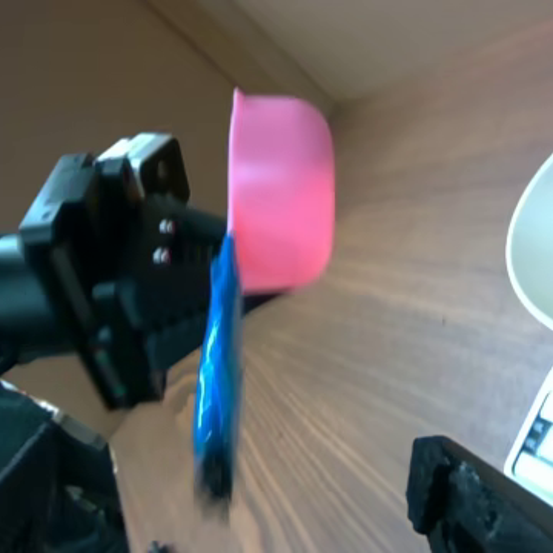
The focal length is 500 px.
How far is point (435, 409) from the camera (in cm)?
37.4
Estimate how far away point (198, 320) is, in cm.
20.1
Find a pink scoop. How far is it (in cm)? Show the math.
Location: (281, 152)
Edge pixels: (281, 97), (281, 289)
Span in pixels = 289 − 97 = 192 px
Actual span ≈ 6.8 cm
Distance from the camera = focal length × actual span / span in pixels = 500 × 6.8 / 192 = 17.7 cm
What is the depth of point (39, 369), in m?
0.88
